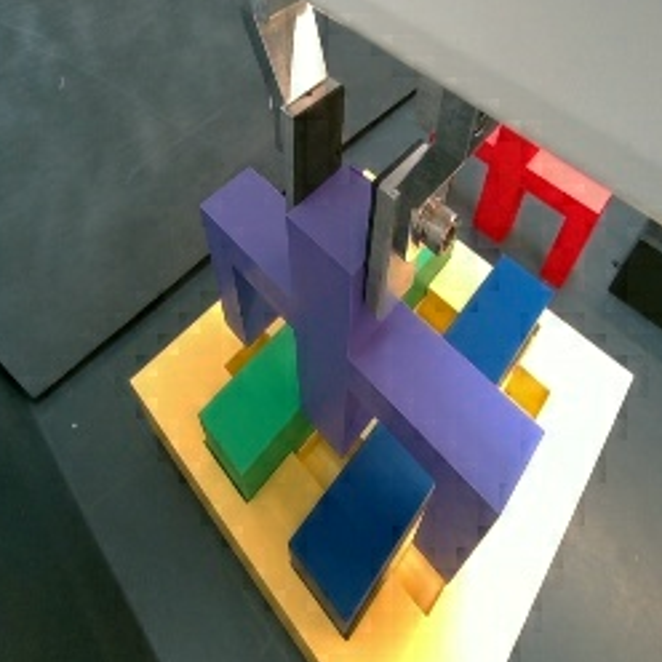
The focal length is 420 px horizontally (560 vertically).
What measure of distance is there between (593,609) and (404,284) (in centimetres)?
23.0

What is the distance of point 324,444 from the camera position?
272 millimetres

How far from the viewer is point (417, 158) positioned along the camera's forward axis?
0.383 feet

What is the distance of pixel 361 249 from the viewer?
0.134 metres

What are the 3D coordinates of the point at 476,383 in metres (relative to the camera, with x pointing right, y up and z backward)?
(0.052, -0.014, -0.151)

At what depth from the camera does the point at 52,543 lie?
218 mm

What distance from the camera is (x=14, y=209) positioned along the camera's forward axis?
29.2 centimetres

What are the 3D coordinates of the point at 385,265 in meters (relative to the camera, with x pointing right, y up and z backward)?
(0.016, 0.015, -0.125)

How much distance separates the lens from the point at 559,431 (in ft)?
0.829

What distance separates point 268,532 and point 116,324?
19.8cm

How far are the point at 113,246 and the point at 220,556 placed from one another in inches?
7.89

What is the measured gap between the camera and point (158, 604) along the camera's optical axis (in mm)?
247

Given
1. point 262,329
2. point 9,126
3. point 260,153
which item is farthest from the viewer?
point 260,153

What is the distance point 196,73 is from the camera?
0.363 m

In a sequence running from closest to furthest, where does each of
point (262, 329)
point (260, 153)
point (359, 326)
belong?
point (359, 326), point (262, 329), point (260, 153)

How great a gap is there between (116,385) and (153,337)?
4.1 cm

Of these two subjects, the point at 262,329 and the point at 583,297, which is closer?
the point at 262,329

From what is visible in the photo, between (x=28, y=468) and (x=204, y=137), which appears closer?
(x=28, y=468)

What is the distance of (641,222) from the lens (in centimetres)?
43.0

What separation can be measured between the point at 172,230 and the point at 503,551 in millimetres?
303

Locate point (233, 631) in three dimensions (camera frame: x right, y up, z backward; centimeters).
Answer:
(-5.7, -13.3, -24.2)

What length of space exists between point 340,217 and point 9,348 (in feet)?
0.920

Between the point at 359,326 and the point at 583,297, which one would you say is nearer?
the point at 359,326
